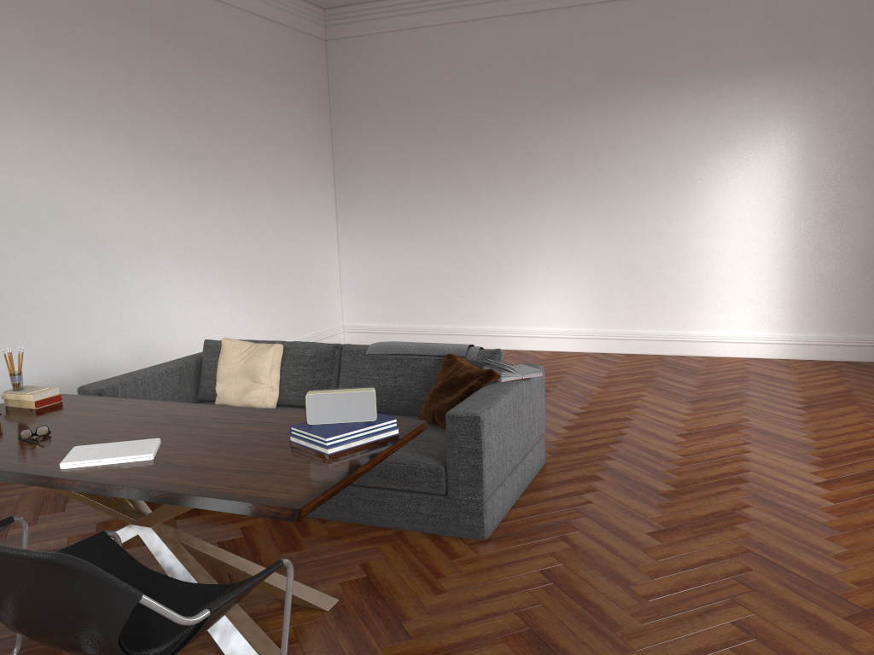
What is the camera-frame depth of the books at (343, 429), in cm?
301.1
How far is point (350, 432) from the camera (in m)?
3.005
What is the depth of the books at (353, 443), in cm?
300.3
